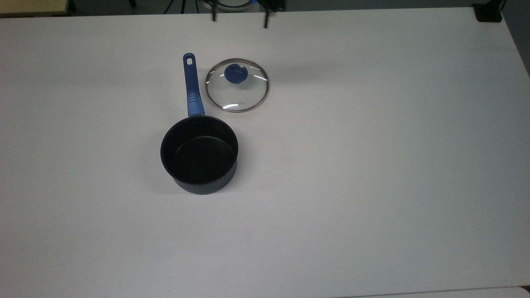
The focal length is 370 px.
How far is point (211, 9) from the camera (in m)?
0.640
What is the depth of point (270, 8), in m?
0.622
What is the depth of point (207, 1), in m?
0.619
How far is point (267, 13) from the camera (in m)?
0.633
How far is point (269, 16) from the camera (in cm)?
64.3
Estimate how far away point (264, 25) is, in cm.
65.7
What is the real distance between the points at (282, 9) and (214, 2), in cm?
11.5
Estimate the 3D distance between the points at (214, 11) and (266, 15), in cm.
9.1
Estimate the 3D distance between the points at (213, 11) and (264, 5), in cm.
9.0
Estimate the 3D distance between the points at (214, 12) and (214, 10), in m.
0.003
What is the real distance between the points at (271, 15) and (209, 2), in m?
0.108
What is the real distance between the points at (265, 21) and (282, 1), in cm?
5.2
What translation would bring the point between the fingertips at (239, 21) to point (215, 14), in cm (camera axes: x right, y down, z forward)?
-4.2, -0.5, -1.9
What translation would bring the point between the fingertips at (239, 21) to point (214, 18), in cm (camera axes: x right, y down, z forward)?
-4.3, 0.0, -1.6
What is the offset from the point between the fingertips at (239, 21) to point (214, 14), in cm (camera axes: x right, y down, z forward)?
-4.2, -0.6, -1.9
